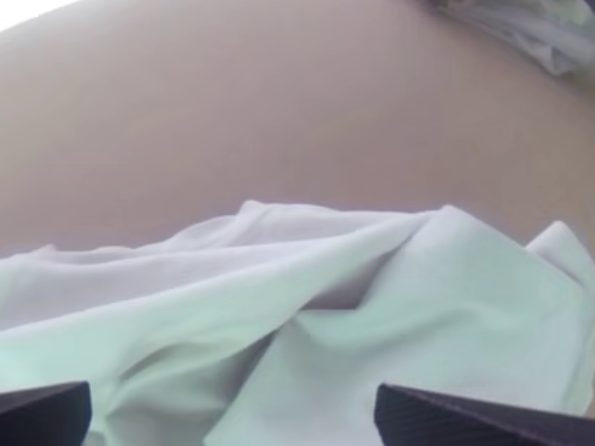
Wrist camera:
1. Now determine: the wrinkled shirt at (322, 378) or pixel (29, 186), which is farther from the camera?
pixel (29, 186)
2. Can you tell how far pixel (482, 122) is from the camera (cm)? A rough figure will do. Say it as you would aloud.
forty-five centimetres
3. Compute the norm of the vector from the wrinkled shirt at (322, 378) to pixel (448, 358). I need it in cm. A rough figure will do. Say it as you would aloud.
five centimetres
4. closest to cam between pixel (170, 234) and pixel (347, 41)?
pixel (170, 234)
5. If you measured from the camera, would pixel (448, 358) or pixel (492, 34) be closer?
pixel (448, 358)
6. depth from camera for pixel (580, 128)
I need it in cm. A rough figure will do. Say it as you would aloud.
fifty centimetres
